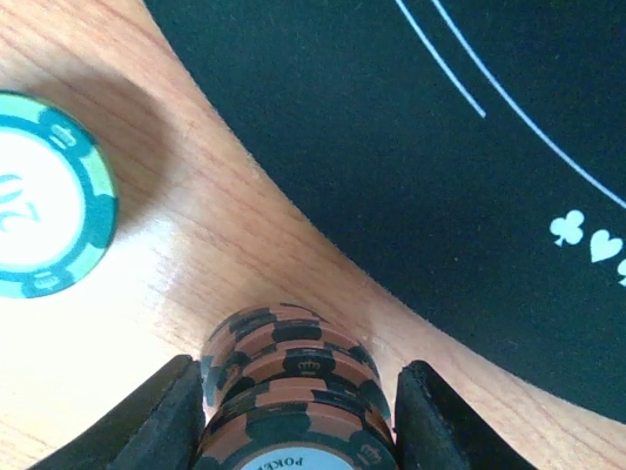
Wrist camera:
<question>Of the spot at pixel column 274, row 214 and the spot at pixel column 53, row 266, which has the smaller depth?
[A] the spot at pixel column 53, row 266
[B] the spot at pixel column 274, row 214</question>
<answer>A</answer>
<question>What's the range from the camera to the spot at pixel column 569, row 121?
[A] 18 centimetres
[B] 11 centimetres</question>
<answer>B</answer>
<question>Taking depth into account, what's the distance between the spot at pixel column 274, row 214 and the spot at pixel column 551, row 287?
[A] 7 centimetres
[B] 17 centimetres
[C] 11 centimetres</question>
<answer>A</answer>
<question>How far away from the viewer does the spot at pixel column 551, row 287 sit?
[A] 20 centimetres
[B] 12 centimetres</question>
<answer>B</answer>
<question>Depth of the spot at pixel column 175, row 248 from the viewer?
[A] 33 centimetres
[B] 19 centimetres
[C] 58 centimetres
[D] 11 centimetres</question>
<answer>D</answer>
